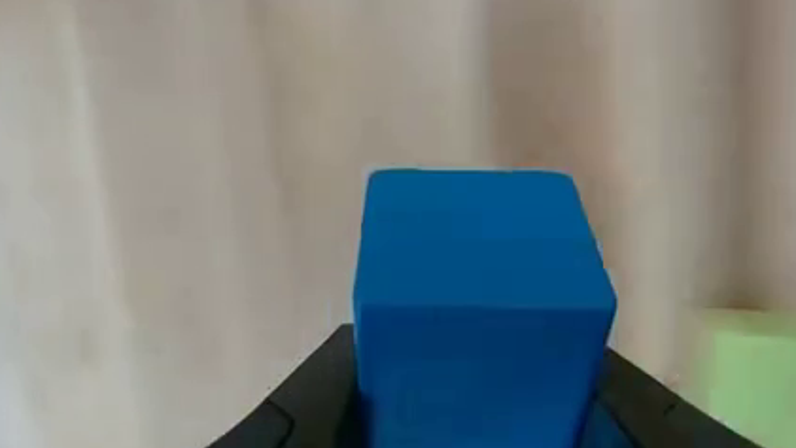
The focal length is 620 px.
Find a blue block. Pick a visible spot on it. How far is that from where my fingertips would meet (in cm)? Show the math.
Where the fingertips would meet: pixel (452, 358), depth ≈ 11.0 cm
Blue block: pixel (481, 286), depth ≈ 7.2 cm
Forward = object depth − fingertip depth = 7.2 − 11.0 = -3.8 cm
Right of the fingertips ≈ 0.0 cm
Down from the fingertips ≈ -1.5 cm
Distance = √(forward² + right² + down²) = √((-3.8)² + 0.0² + (-1.5)²) = 4.1 cm
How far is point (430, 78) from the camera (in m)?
0.197
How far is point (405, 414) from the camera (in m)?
0.080
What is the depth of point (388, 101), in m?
0.200
